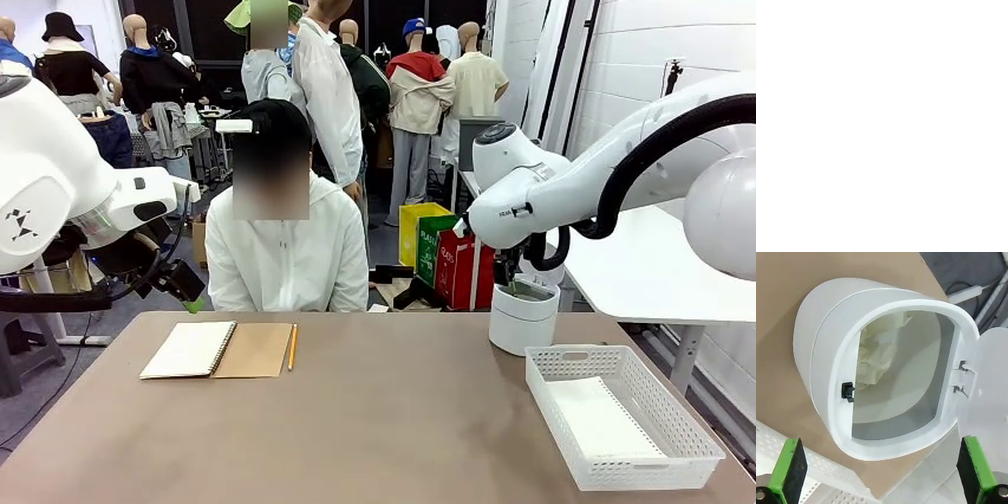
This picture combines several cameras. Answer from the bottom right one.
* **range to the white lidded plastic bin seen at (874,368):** 29.9 cm
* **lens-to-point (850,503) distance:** 38.4 cm
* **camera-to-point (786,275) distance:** 25.5 cm
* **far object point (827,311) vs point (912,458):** point (912,458)
